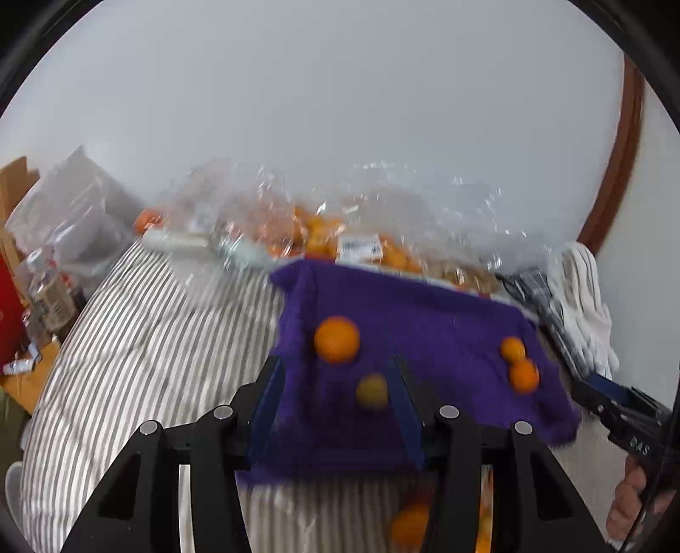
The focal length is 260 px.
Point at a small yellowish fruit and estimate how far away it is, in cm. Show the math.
Position in the image: (372, 390)
Edges: (371, 374), (371, 409)
Span in pixels = 409 - 374 = 35 px
Physical span ~ 2.7 cm
Distance = focal length * physical span / span in pixels = 260 * 2.7 / 35 = 20.1 cm
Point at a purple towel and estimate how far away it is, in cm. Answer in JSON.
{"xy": [425, 323], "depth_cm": 29.7}
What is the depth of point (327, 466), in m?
0.13
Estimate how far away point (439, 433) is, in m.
0.07
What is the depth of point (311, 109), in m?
0.31
